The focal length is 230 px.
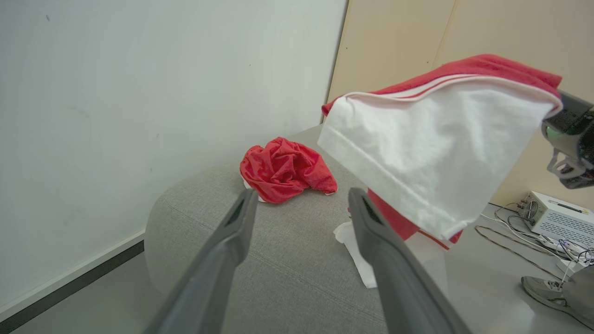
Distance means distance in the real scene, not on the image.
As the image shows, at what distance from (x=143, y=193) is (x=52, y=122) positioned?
0.273 metres

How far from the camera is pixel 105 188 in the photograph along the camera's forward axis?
538 millimetres

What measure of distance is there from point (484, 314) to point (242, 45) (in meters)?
1.181

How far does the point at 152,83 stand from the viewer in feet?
1.818

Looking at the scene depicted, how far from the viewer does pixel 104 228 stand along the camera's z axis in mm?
566

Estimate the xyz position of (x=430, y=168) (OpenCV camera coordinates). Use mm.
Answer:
(85, -4, 143)

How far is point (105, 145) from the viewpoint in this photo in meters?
0.507

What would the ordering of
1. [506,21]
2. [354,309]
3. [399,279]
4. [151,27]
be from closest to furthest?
[399,279]
[354,309]
[151,27]
[506,21]

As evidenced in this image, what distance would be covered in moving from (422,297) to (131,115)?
0.667 m

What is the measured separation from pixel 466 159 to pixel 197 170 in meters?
0.794

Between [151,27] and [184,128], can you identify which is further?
[184,128]

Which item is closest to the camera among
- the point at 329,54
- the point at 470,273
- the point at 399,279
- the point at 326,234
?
the point at 399,279

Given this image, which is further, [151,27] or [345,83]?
[345,83]

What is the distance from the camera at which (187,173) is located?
75.4cm

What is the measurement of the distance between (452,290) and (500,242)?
1.641ft

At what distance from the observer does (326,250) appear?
34.6cm

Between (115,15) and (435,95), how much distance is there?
0.606 metres

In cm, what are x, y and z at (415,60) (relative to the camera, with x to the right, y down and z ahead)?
(65.1, -63.4, 123.1)

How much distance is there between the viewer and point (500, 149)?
0.136 meters

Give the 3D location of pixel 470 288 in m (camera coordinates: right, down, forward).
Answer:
(0.614, 0.400, 0.773)

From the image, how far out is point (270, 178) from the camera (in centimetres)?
40.0

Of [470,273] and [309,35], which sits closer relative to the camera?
[470,273]

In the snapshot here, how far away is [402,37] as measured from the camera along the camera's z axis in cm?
122.2
